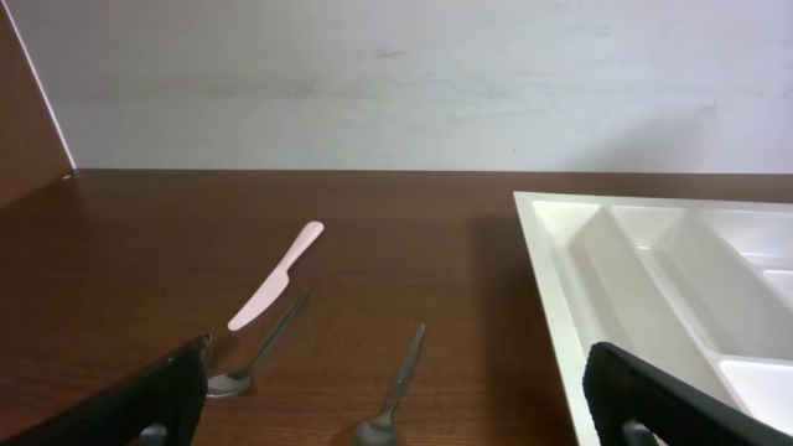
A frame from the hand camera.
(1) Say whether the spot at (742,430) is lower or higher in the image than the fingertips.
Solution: In the image, the spot at (742,430) appears lower than the fingertips.
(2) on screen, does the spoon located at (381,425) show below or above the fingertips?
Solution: The spoon located at (381,425) appears below the fingertips in the 2D image.
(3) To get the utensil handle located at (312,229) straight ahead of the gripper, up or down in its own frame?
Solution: In the end effector's frame, the vertical direction toward the utensil handle located at (312,229) is down.
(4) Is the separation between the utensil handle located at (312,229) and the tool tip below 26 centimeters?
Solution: no
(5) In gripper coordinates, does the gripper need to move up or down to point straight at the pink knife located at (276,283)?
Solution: In the end effector's frame, the vertical direction toward the pink knife located at (276,283) is down.
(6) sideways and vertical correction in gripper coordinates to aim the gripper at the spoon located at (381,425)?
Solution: To line the gripper up with the spoon located at (381,425) in its own frame, it should move 1.1 centimeters left and 15.8 centimeters down.
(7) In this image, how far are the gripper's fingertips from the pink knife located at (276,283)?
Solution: The straight-line distance between the gripper tips and the pink knife located at (276,283) is 30.8 centimeters.
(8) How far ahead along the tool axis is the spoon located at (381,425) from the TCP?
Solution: The forward distance from the fingertips along the tool axis to the spoon located at (381,425) is 10.4 centimeters.
